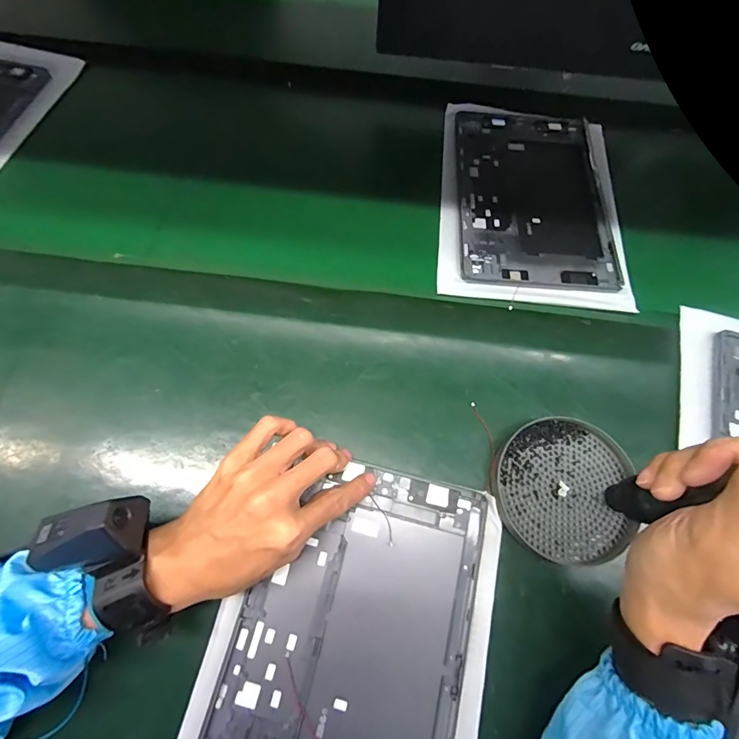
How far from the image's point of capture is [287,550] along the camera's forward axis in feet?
0.789

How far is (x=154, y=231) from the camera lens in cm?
41.8

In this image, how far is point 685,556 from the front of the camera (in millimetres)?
184

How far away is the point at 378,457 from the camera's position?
33.1 cm

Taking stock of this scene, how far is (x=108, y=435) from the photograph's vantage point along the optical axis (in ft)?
1.108

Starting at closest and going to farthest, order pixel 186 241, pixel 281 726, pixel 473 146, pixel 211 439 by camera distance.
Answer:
pixel 281 726 < pixel 211 439 < pixel 186 241 < pixel 473 146

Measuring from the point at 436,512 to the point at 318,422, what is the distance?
0.125 meters

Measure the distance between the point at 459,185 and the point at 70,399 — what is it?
1.487 ft

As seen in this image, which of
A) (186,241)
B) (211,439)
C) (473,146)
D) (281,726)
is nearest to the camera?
(281,726)

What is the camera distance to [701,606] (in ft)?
0.629

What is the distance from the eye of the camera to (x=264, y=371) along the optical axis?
1.161ft

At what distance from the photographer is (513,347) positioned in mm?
368

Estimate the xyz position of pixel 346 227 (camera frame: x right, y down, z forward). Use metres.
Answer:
(-0.025, -0.151, 0.411)

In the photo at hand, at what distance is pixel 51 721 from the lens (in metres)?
0.267

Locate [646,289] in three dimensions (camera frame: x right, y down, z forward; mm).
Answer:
(284, -82, 398)

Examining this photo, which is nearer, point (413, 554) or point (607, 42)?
point (413, 554)

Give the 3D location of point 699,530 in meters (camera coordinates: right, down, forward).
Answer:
(0.153, 0.075, 0.179)

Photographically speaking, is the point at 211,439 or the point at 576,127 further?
the point at 576,127

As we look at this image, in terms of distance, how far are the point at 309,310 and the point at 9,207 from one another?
1.195 ft

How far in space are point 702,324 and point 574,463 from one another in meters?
0.195

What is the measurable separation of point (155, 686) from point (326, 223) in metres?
0.416

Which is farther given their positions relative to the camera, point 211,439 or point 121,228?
point 121,228

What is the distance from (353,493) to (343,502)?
1.4 centimetres
